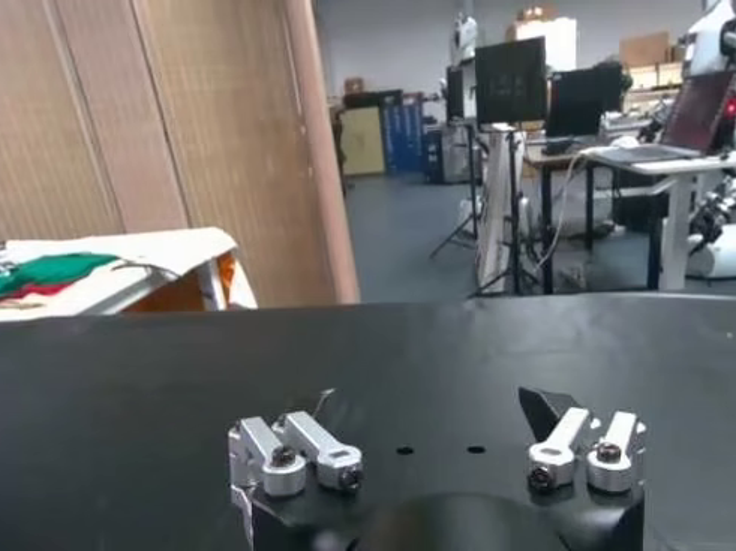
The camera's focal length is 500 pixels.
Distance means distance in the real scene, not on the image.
> How much distance lies between pixel (266, 259) and pixel (120, 463), point to point?
approx 1.68 m
> Pick the farther one: pixel (111, 47) or pixel (580, 319).
The more distant is pixel (111, 47).
> pixel (619, 195) vs pixel (726, 198), which is further away
My answer is pixel (619, 195).
> Need depth of pixel (266, 259) from the camera.
It's about 2.07 m away.
> Does pixel (120, 463) appear closer to the camera than pixel (516, 56) in this picture? Yes or no?
yes
